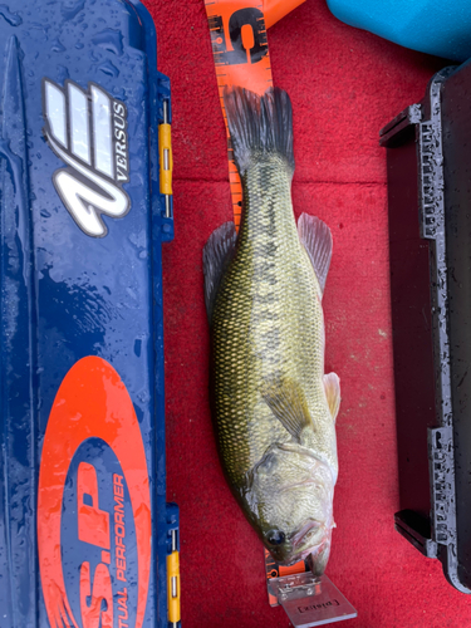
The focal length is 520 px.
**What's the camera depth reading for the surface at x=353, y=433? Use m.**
0.521

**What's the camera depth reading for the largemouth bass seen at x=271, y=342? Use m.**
0.432

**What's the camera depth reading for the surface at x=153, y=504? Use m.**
0.384

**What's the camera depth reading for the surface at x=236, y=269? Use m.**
0.447

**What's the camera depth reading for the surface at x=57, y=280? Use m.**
0.366

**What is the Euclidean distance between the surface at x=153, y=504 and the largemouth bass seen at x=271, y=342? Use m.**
0.157

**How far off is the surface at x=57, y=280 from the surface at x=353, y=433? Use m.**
0.325

